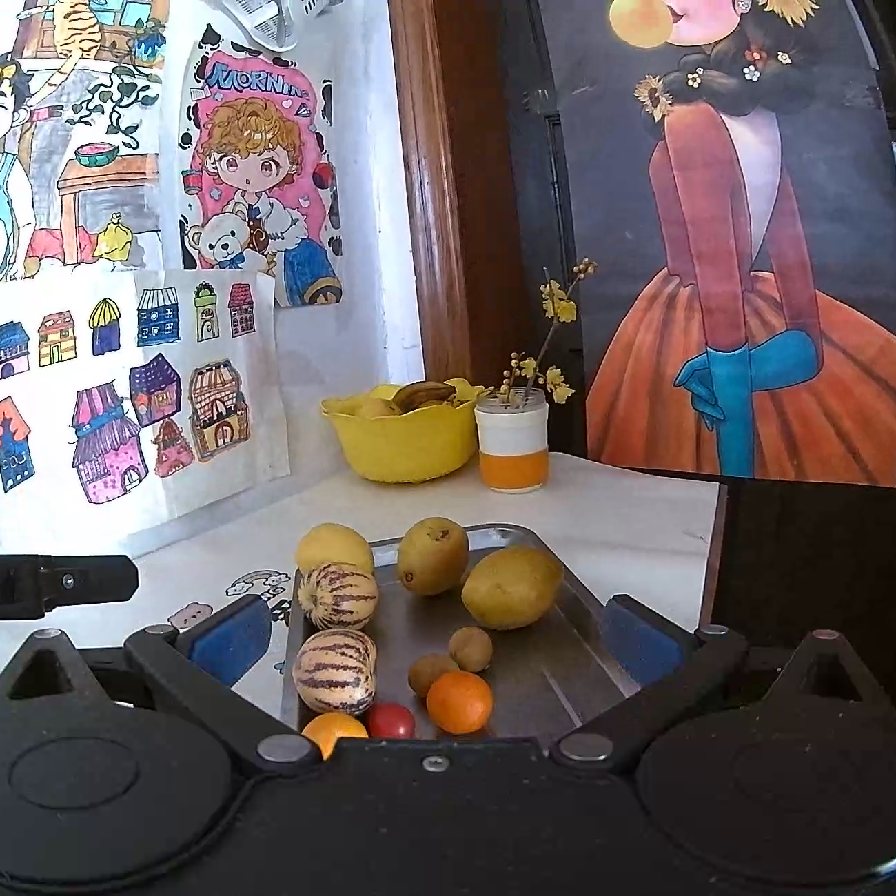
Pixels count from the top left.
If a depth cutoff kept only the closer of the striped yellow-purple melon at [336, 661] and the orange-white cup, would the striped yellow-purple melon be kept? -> yes
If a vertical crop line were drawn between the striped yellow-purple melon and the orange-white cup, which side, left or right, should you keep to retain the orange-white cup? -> right
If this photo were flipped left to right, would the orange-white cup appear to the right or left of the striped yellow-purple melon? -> left
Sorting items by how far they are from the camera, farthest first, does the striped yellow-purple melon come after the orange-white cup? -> yes
